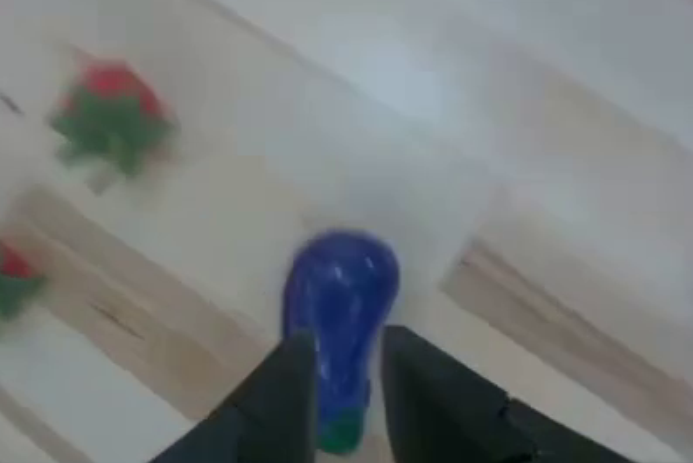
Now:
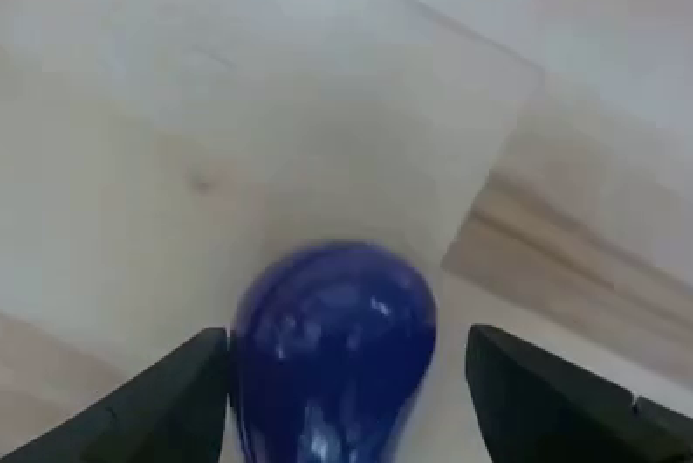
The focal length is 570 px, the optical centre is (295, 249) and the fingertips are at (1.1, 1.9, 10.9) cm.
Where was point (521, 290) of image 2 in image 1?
[487, 313]
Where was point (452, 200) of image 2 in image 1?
[444, 248]
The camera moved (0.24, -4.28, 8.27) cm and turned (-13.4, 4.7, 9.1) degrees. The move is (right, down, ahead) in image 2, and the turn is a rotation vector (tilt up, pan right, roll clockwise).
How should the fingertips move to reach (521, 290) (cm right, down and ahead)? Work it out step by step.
Match in image 1: (487, 313)
Lens distortion: small
With the camera's turn undone = (487, 313) rotated by (13.4, -4.7, -9.1) degrees = (434, 153)
Parallax in y = 153 - 290 = -137 px
Pixels from centre = 153 - 249 = -96 px
Depth = (focal length * move down - pixels from centre * move ahead) / parallax = (570 * (-4.28) - (-96) * 8.27) / (-137) = (-2439.6 - (-793.92)) / (-137) = -1645.68 / (-137) = 12.0 cm
Right of the camera = (x - centre x) * depth / focal length = (521 - 295) * 12.0 / 570 = 4.8 cm
Down from the camera = (y - centre y) * depth / focal length = (290 - 249) * 12.0 / 570 = 0.9 cm
Offset = (right, down, depth) - fingertips = (4.8, 0.9, 12.0) - (1.1, 1.9, 10.9) = (3.7, -1.0, 1.1) cm
Is that point where the fingertips would close? maybe
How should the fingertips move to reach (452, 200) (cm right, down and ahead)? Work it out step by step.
Match in image 1: (444, 248)
Lens distortion: small
With the camera's turn undone = (444, 248) rotated by (13.4, -4.7, -9.1) degrees = (386, 93)
Parallax in y = 93 - 200 = -107 px
Pixels from centre = 93 - 249 = -156 px
Depth = (focal length * move down - pixels from centre * move ahead) / parallax = (570 * (-4.28) - (-156) * 8.27) / (-107) = (-2439.6 - (-1290.12)) / (-107) = -1149.48 / (-107) = 10.7 cm
Right of the camera = (x - centre x) * depth / focal length = (452 - 295) * 10.7 / 570 = 2.9 cm
Down from the camera = (y - centre y) * depth / focal length = (200 - 249) * 10.7 / 570 = -0.9 cm
Offset = (right, down, depth) - fingertips = (2.9, -0.9, 10.7) - (1.1, 1.9, 10.9) = (1.8, -2.8, -0.2) cm
Is that point where the fingertips would close? no
